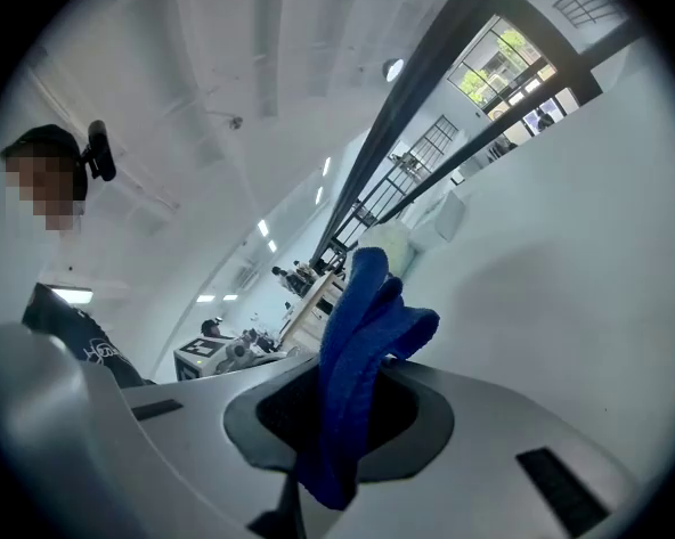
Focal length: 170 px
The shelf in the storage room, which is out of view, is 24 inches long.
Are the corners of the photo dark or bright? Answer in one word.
Dark
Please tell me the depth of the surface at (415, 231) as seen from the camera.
approximately 0.260 meters
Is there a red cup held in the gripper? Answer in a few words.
No, there isn't.
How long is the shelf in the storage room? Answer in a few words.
24 inches
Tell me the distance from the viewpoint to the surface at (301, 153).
approximately 3.174 meters
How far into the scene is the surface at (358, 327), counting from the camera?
approximately 0.089 meters
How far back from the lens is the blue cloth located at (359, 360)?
approximately 0.078 meters
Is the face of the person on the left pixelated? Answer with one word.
Yes
